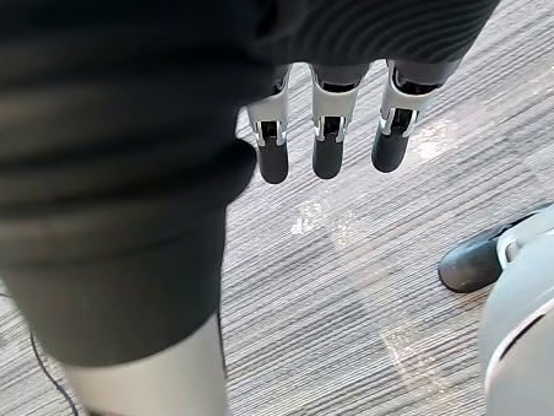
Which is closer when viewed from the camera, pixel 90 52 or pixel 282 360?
pixel 90 52

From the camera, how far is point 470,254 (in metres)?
0.489

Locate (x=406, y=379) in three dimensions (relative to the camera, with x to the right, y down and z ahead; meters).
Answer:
(0.185, 0.244, 0.518)

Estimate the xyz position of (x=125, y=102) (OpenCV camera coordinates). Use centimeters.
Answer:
(-1.8, -1.3, 4.7)

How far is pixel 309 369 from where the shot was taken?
0.569 metres

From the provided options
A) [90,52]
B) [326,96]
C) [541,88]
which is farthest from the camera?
[541,88]

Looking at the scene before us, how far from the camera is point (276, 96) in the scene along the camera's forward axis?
0.437ft

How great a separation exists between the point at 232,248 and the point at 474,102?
0.448 metres

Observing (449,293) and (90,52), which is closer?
(90,52)

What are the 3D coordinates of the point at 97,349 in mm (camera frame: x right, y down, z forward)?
(-28, 22, 61)

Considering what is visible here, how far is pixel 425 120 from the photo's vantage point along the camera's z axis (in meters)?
0.555

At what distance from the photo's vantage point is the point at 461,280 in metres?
0.496

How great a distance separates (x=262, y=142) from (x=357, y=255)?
437mm

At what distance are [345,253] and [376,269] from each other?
5.4 centimetres

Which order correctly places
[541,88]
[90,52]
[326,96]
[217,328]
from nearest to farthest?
[90,52] < [217,328] < [326,96] < [541,88]

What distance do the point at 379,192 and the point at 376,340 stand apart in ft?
0.726

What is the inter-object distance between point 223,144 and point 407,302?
531mm

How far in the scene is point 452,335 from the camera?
503 millimetres

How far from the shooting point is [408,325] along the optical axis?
526mm

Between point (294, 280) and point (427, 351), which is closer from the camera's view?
point (427, 351)

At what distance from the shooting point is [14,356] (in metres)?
0.790

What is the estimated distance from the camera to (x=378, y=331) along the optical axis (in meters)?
0.540

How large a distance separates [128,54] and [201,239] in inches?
1.18
